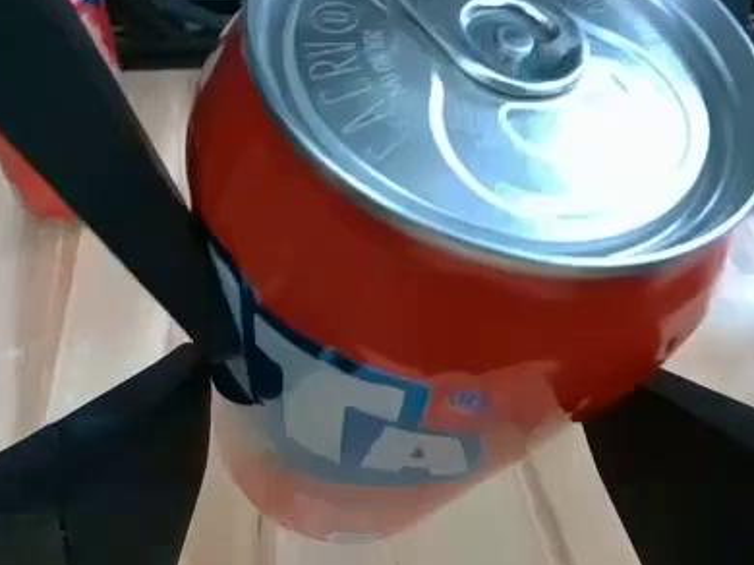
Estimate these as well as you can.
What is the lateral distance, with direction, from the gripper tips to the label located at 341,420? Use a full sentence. The lateral move that lines the hand up with the label located at 341,420 is 1 cm left.
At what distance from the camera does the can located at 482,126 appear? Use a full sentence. The camera sees the can located at 482,126 at a depth of 6 cm.
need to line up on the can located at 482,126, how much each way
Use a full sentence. For a straight-on approach to the can located at 482,126, shift the end effector 0 cm right and 5 cm up.
